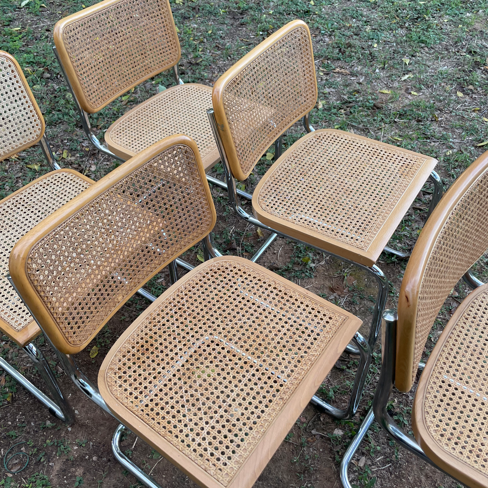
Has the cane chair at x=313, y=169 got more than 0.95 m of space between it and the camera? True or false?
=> true
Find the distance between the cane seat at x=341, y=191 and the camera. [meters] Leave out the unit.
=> 1.60
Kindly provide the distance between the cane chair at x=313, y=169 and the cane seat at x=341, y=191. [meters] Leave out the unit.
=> 0.11
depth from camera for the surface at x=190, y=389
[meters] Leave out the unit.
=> 1.29
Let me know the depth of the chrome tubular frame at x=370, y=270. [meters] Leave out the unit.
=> 1.49
